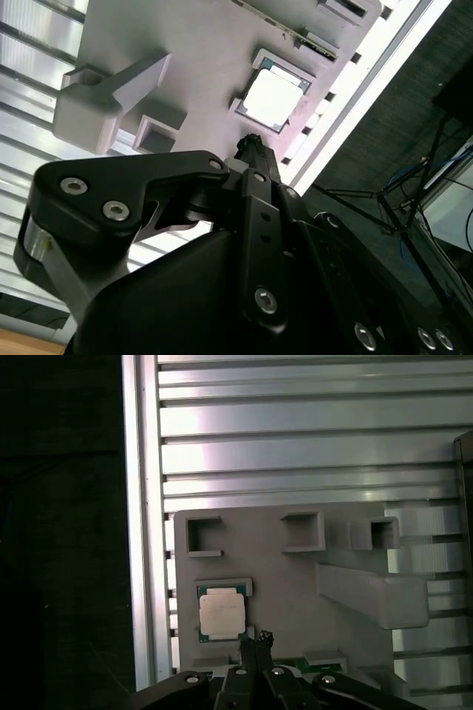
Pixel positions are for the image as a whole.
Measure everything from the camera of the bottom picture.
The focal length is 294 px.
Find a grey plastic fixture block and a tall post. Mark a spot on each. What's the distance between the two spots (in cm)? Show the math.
Grey plastic fixture block: at (295, 577), depth ≈ 29.9 cm
Tall post: at (373, 591), depth ≈ 16.7 cm
Offset across the image ≈ 2.0 cm
Depth offset = 29.9 - 16.7 = 13.2 cm
Total distance = sqrt(offset across the image^2 + depth offset^2) = sqrt(2.0^2 + 13.2^2) = 13.4 cm
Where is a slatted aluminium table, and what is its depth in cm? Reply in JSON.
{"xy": [295, 429], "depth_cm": 31.1}
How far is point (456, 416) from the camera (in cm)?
31.5
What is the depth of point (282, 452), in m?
0.31
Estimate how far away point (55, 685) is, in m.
1.10
